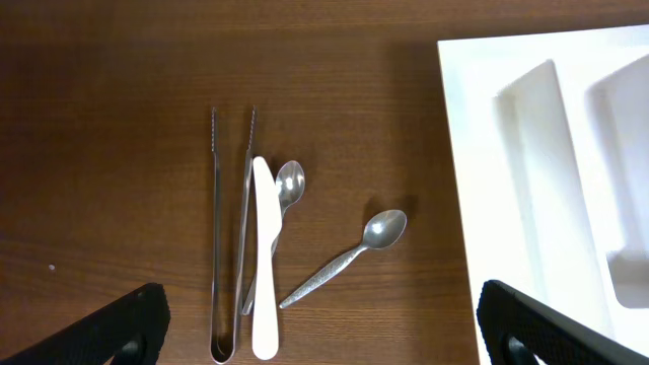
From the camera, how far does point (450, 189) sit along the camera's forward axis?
29.9 cm

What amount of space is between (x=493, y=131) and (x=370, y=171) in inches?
4.79

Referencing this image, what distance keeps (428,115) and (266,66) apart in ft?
0.566

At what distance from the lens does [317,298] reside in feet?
0.936

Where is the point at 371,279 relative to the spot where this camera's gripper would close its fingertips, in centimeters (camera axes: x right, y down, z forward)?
(4.1, 4.9, 19.0)

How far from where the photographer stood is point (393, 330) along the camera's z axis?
275 mm

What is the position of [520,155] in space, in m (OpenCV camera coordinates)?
(0.179, -0.026, 0.300)

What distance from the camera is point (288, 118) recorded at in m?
0.327

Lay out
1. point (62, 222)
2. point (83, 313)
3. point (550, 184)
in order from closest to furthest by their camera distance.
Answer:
point (550, 184), point (83, 313), point (62, 222)

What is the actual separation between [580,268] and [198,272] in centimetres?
31.2

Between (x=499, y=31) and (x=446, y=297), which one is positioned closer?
(x=446, y=297)

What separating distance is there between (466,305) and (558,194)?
0.117 meters

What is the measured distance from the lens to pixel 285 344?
0.278 meters

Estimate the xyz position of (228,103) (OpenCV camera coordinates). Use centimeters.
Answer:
(-9.9, -8.1, 33.6)

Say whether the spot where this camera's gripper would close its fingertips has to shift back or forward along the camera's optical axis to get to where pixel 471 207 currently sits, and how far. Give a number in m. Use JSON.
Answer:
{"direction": "forward", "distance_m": 0.149}

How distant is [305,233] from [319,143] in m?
0.087

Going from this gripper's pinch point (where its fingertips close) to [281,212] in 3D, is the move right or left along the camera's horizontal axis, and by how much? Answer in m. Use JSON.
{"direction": "left", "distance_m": 0.039}

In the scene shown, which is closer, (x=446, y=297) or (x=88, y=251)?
(x=446, y=297)

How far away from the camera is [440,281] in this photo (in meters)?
0.281

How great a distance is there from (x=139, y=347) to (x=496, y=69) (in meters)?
0.313

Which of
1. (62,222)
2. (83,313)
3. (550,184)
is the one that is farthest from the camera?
(62,222)

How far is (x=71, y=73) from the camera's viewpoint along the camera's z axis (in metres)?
0.359

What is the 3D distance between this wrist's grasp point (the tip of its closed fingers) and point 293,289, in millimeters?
204

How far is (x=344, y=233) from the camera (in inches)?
11.67

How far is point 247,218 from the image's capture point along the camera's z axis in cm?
30.6

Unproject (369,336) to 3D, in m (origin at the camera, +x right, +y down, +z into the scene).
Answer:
(0.037, 0.128, 0.275)

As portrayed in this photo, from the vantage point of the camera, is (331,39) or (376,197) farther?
(331,39)
